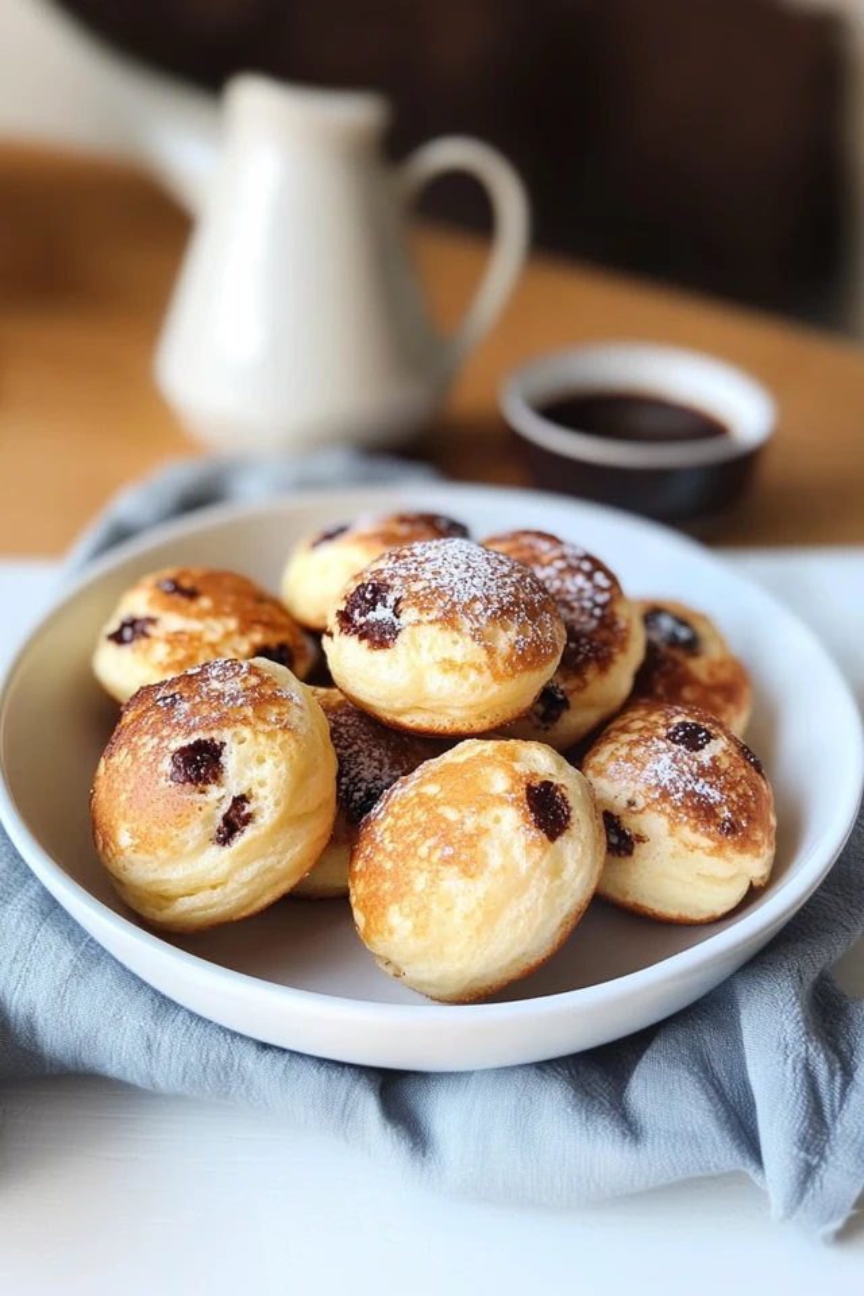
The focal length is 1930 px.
[INFO] gripper opening for the white ceramic pitcher near (x=319, y=278): 12 cm
[INFO] the small dark bowl near (x=643, y=462) length estimate: 9 cm
[INFO] width (the golden brown pancake ball near (x=215, y=793)): 5 cm
[INFO] distance from camera to the golden brown pancake ball near (x=215, y=793): 42 cm
[INFO] range the small dark bowl near (x=643, y=462) to the white ceramic pitcher near (x=319, y=278): 12 cm
